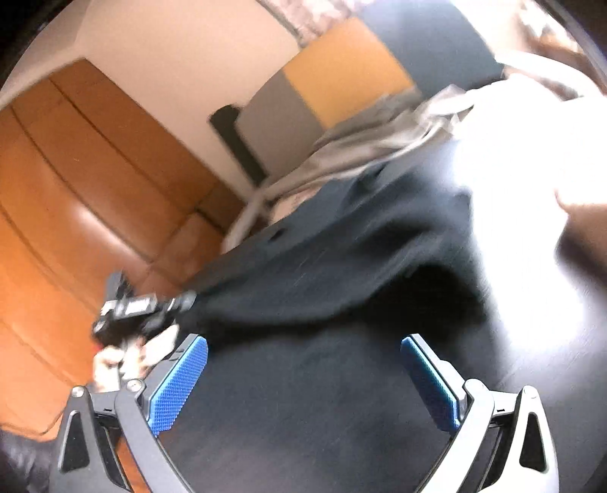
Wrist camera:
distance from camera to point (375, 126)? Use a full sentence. The camera is separated from point (375, 126) by 0.612 m.
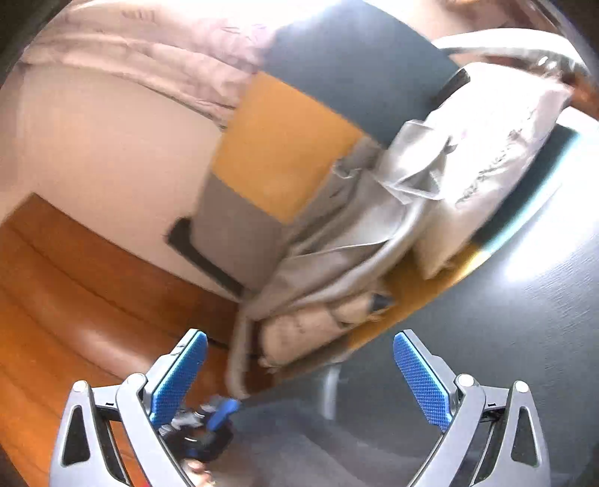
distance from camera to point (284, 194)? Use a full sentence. The camera is separated from point (284, 194) by 0.683 m.
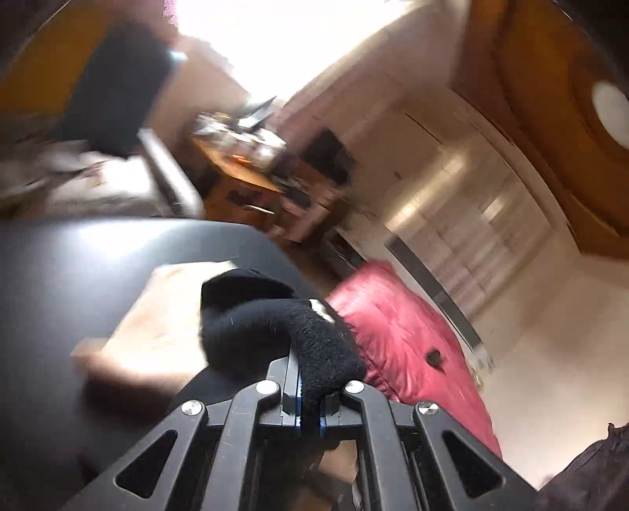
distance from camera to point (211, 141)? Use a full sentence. The camera is separated from point (211, 141) by 1.093 m.
